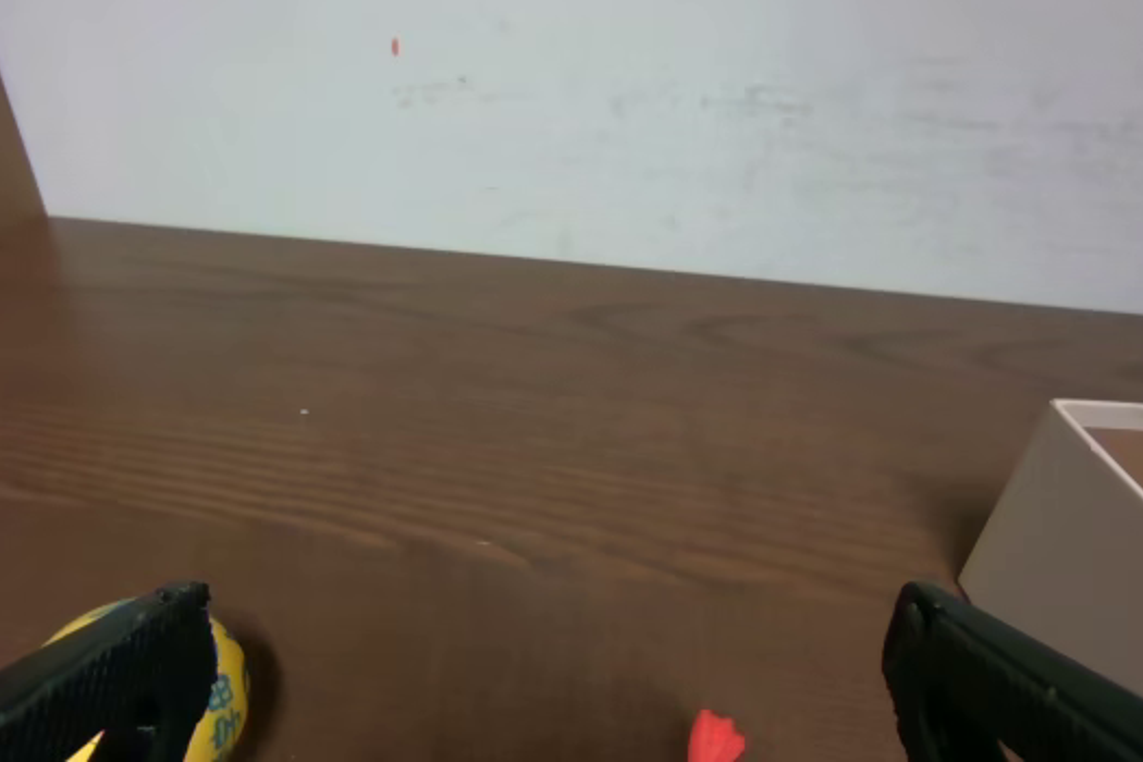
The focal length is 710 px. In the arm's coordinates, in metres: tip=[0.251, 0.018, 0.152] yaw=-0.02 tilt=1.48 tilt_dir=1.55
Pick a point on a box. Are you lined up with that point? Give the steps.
Box: at (1100, 532)
Where the gripper would land, going straight down: below the image
Gap right in the image ≈ 0.195 m
Gap up in the image ≈ 0.112 m
Image right, in the arm's axes = (cos(yaw), sin(yaw)) = (cos(-0.02), sin(-0.02)) = (1.000, -0.020)
Image up, in the arm's axes = (-sin(yaw), cos(yaw)) = (0.020, 1.000)
Move = gap right × image right + gap up × image up = 0.195 × (1.000, -0.020) + 0.112 × (0.020, 1.000) = (0.197, 0.108) m
New position = tip + move = (0.251, 0.018) + (0.197, 0.108) = (0.448, 0.126) m
Distance to move = √(0.197² + 0.108²) = 0.225 m
Lined up (within 0.02 m)? 0.225 ≥ 0.02, so no
